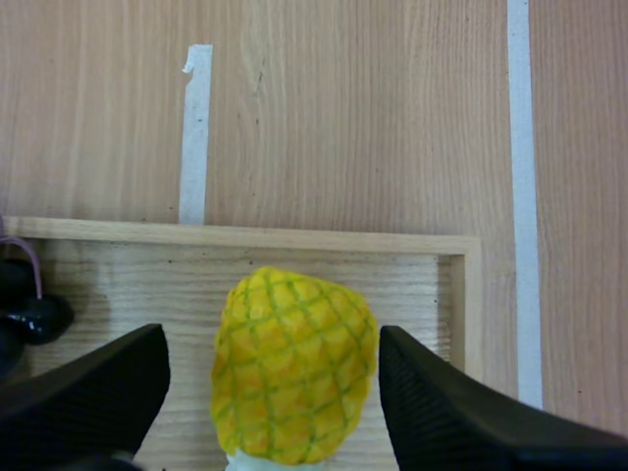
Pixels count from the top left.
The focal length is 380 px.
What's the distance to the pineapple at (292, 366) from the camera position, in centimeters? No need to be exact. 11 cm
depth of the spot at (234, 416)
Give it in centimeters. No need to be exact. 12 cm
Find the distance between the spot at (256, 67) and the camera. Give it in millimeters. 188 mm
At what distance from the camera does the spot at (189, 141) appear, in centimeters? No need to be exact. 18 cm
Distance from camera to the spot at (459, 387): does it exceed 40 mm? yes
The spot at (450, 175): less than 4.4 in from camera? no
